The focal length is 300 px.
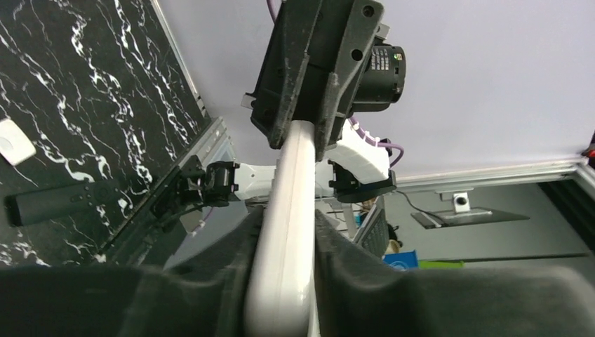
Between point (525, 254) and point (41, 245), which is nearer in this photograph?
point (41, 245)

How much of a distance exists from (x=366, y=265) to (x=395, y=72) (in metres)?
0.255

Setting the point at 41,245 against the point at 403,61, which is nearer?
the point at 403,61

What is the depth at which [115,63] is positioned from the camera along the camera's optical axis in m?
0.533

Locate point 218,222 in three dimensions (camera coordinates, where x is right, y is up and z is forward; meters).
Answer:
(-0.194, -0.135, 0.799)

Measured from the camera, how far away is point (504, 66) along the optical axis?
66.9cm

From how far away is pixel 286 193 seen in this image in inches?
4.45

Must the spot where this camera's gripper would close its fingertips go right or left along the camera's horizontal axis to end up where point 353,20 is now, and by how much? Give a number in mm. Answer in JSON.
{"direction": "right", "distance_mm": 41}

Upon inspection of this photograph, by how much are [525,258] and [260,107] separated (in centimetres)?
353.1

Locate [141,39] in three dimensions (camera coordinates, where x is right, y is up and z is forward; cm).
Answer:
(-30.3, 26.5, 60.4)

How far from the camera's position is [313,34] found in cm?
19.8

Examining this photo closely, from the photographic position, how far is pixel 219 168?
0.605 meters

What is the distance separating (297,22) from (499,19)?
646 mm

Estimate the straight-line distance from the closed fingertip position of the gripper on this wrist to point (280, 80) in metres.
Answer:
0.100

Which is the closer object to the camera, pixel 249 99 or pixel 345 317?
pixel 345 317

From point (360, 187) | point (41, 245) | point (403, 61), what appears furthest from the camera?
point (360, 187)

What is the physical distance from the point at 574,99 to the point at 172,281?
0.945 metres

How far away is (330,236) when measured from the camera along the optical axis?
0.328 feet

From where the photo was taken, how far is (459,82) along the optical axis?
0.707m

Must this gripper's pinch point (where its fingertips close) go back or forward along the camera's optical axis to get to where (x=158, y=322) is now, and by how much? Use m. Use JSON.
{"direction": "back", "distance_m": 0.110}

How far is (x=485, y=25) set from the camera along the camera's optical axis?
2.062ft

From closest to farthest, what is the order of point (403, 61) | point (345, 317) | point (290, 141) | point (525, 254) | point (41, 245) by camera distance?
1. point (345, 317)
2. point (290, 141)
3. point (403, 61)
4. point (41, 245)
5. point (525, 254)

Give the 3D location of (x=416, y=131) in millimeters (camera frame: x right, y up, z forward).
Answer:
(329, 105, 800)

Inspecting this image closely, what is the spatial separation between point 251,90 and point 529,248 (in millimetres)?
3287

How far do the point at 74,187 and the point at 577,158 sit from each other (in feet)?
3.606

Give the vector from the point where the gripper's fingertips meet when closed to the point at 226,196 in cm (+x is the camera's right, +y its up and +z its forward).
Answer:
(-12.8, -3.3, 45.4)

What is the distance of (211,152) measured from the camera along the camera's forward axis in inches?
31.94
